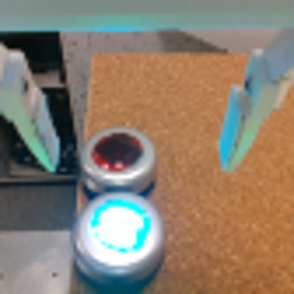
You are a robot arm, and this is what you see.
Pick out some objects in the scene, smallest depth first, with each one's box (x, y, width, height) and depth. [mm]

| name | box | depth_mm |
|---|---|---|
| silver push button light | [74, 192, 90, 92] | 256 |
| silver button with red top | [80, 126, 78, 66] | 305 |

